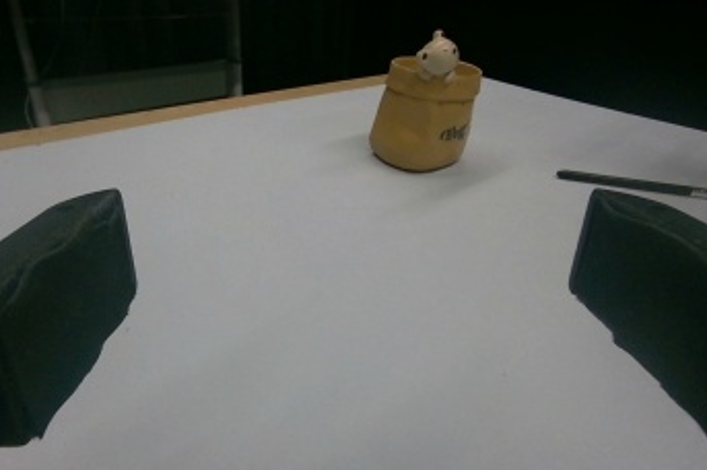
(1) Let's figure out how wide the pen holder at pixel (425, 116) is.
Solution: Best guess: 6.9 centimeters.
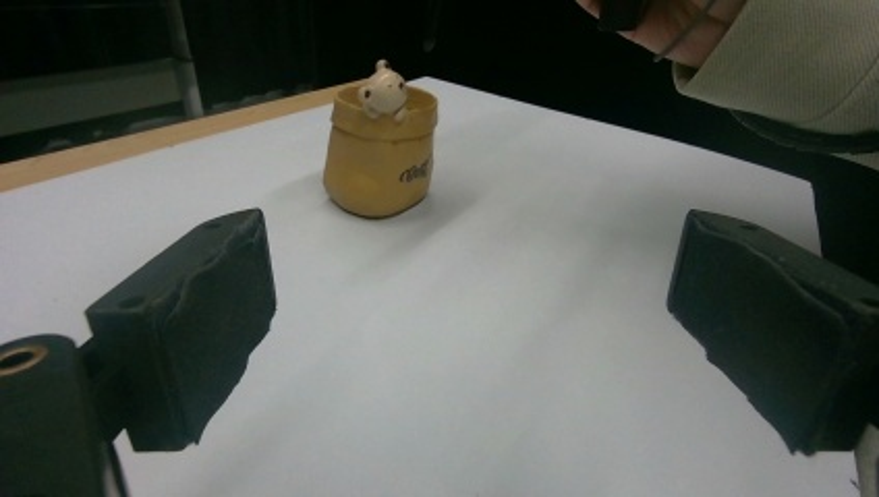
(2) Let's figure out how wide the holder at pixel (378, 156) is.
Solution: Best guess: 7.1 centimeters.
